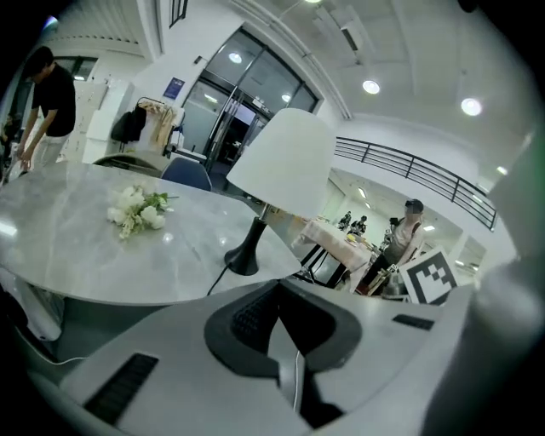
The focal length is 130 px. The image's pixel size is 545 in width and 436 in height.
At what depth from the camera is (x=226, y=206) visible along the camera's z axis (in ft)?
2.144

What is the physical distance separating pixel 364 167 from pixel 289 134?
15.389 ft

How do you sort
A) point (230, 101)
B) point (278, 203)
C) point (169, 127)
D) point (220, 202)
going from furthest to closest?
1. point (230, 101)
2. point (169, 127)
3. point (220, 202)
4. point (278, 203)

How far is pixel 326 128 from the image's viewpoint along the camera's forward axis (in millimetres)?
193

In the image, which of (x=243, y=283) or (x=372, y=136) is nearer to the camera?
(x=243, y=283)

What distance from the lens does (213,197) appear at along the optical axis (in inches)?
26.34

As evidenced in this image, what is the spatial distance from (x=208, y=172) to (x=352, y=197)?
5.582m

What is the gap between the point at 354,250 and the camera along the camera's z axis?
1.053 meters

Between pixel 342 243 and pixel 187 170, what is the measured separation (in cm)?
152.9

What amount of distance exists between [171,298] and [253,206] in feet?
11.721

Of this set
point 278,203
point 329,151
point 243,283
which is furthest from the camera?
point 243,283

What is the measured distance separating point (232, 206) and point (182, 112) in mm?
2830

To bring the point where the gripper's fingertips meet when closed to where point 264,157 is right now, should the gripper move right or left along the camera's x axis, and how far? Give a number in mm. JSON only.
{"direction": "left", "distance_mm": 25}

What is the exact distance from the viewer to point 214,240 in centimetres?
36.0

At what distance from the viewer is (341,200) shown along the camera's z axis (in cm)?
559.1

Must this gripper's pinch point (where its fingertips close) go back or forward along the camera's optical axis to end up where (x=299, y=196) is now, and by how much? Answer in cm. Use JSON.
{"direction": "forward", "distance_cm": 9.2}

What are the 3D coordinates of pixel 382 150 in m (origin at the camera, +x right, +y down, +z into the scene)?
(3.488, -2.179, 3.177)

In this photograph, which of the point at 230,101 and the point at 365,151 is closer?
the point at 230,101

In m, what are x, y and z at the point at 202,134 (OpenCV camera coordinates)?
(-1.758, -2.012, 2.550)

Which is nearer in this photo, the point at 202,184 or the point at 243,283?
the point at 243,283

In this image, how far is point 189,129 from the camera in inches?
91.09

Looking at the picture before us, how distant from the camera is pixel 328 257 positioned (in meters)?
2.686

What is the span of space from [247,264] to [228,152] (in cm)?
357.8

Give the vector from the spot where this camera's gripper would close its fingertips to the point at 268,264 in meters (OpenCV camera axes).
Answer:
(-0.028, 0.091, 0.271)

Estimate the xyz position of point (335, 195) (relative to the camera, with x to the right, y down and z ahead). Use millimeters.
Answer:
(2655, -972, 5374)

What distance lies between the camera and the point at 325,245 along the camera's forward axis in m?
1.214

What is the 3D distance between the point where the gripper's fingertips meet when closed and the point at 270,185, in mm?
131
